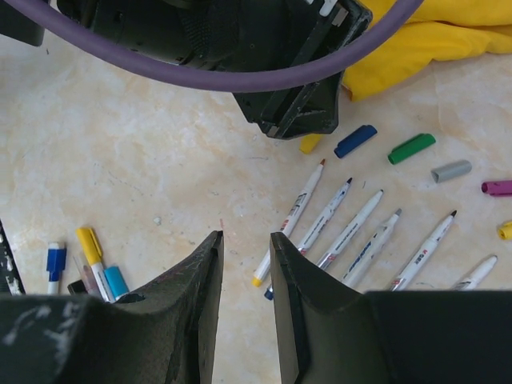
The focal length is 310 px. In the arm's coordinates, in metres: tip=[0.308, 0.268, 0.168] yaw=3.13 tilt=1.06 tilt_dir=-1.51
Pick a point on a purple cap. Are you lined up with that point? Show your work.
Purple cap: pixel (494, 188)
Spot straight below the gripper: (269, 244)
Gap right in the picture: about 0.198 m
Gap up in the picture: about 0.048 m
Picture right, in the arm's axes = (cos(yaw), sin(yaw)) = (cos(3.13), sin(3.13)) = (-1.000, 0.012)
Picture up, in the arm's axes = (-sin(yaw), cos(yaw)) = (-0.012, -1.000)
Move = gap right * picture right + gap up * picture up = 0.198 * (-1.000, 0.012) + 0.048 * (-0.012, -1.000) = (-0.199, -0.046) m
Goal = tip + move = (0.308, 0.268) + (-0.199, -0.046) = (0.109, 0.222) m
Distance to move = sqrt((-0.199)^2 + (-0.046)^2) = 0.204 m
Lined up (within 0.02 m)? 0.204 >= 0.02, so no
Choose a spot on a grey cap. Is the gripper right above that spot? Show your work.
Grey cap: pixel (450, 171)
Spot straight below the gripper: (269, 244)
Gap right in the picture: about 0.163 m
Gap up in the picture: about 0.064 m
Picture right, in the arm's axes = (cos(yaw), sin(yaw)) = (cos(3.13), sin(3.13)) = (-1.000, 0.012)
Picture up, in the arm's axes = (-sin(yaw), cos(yaw)) = (-0.012, -1.000)
Move = gap right * picture right + gap up * picture up = 0.163 * (-1.000, 0.012) + 0.064 * (-0.012, -1.000) = (-0.164, -0.062) m
Goal = tip + move = (0.308, 0.268) + (-0.164, -0.062) = (0.144, 0.206) m
Distance to move = sqrt((-0.164)^2 + (-0.062)^2) = 0.175 m
Lined up (within 0.02 m)? 0.175 >= 0.02, so no
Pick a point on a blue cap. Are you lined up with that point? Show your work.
Blue cap: pixel (363, 132)
Spot straight below the gripper: (269, 244)
Gap right in the picture: about 0.090 m
Gap up in the picture: about 0.103 m
Picture right, in the arm's axes = (cos(yaw), sin(yaw)) = (cos(3.13), sin(3.13)) = (-1.000, 0.012)
Picture up, in the arm's axes = (-sin(yaw), cos(yaw)) = (-0.012, -1.000)
Move = gap right * picture right + gap up * picture up = 0.090 * (-1.000, 0.012) + 0.103 * (-0.012, -1.000) = (-0.091, -0.102) m
Goal = tip + move = (0.308, 0.268) + (-0.091, -0.102) = (0.217, 0.166) m
Distance to move = sqrt((-0.091)^2 + (-0.102)^2) = 0.137 m
Lined up (within 0.02 m)? 0.137 >= 0.02, so no
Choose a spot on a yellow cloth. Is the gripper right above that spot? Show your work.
Yellow cloth: pixel (449, 30)
Spot straight below the gripper: (269, 244)
Gap right in the picture: about 0.166 m
Gap up in the picture: about 0.190 m
Picture right, in the arm's axes = (cos(yaw), sin(yaw)) = (cos(3.13), sin(3.13)) = (-1.000, 0.012)
Picture up, in the arm's axes = (-sin(yaw), cos(yaw)) = (-0.012, -1.000)
Move = gap right * picture right + gap up * picture up = 0.166 * (-1.000, 0.012) + 0.190 * (-0.012, -1.000) = (-0.168, -0.188) m
Goal = tip + move = (0.308, 0.268) + (-0.168, -0.188) = (0.140, 0.080) m
Distance to move = sqrt((-0.168)^2 + (-0.188)^2) = 0.252 m
Lined up (within 0.02 m)? 0.252 >= 0.02, so no
